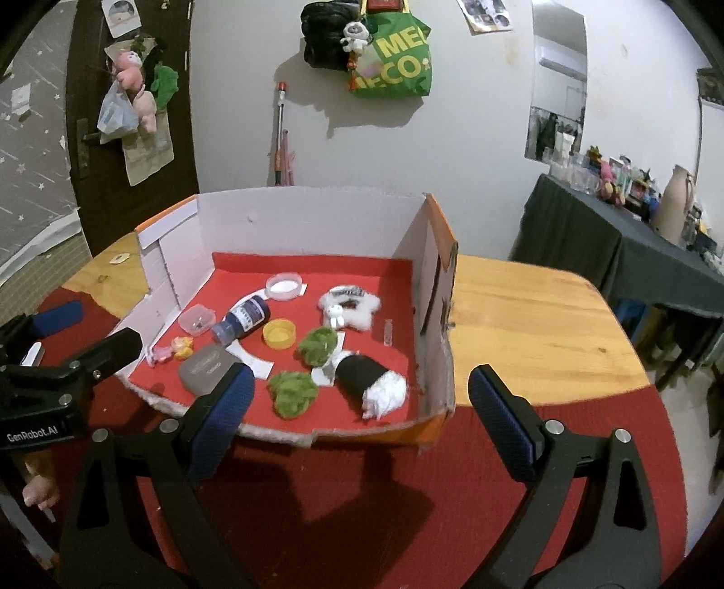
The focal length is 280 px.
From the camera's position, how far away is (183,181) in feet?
4.239

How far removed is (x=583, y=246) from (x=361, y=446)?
0.912 m

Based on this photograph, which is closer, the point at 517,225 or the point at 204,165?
the point at 517,225

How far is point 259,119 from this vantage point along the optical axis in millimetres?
1148

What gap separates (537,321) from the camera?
0.921ft

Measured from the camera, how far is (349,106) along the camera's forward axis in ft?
3.442

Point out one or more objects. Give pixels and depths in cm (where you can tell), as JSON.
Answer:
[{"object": "clear small box", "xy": [195, 320]}, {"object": "dark side table", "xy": [611, 245]}, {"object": "white plush", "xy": [348, 306], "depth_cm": 27.8}, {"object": "wooden table", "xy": [534, 326], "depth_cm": 27.2}, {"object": "cut-open cardboard box", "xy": [307, 221], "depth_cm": 30.3}, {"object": "grey case", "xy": [206, 366], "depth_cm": 18.9}]

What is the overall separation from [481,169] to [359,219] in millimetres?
1064

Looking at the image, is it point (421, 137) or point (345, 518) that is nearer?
point (345, 518)

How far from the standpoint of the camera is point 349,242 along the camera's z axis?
12.20 inches

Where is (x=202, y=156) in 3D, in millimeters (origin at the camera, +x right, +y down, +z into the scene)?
(-925, -782, 1323)

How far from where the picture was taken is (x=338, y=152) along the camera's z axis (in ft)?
3.900

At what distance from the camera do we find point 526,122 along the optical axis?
89.7 centimetres

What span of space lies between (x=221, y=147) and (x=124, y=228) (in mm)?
684

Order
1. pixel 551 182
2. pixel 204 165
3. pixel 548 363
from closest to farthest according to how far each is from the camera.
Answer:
pixel 548 363
pixel 551 182
pixel 204 165

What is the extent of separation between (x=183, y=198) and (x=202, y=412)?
1693mm

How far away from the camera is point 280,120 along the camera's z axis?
3.554 feet

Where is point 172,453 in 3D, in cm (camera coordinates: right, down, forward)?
(-4.9, 4.3, 5.2)
